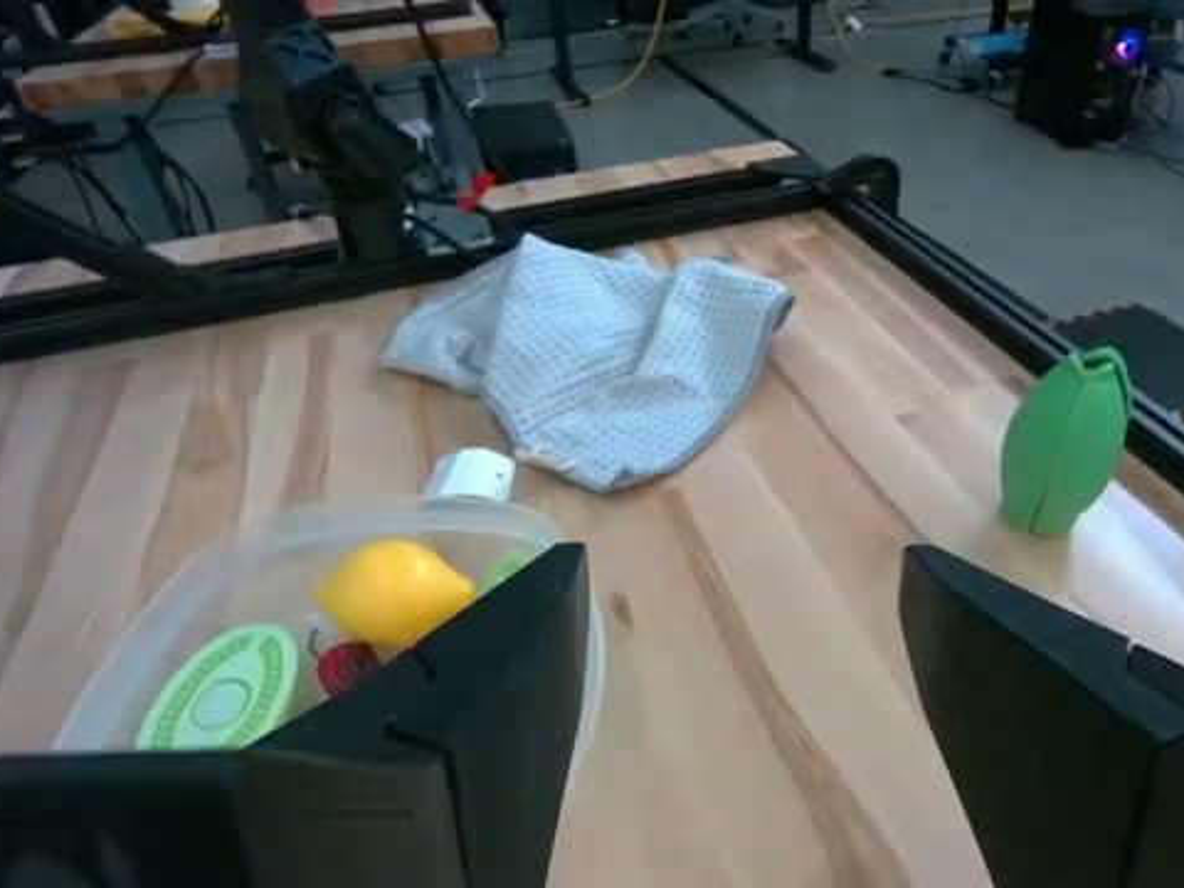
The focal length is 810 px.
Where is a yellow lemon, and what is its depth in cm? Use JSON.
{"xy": [393, 590], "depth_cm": 32.0}
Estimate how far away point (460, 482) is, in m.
0.420
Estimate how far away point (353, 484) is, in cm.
43.8
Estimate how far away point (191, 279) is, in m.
0.578
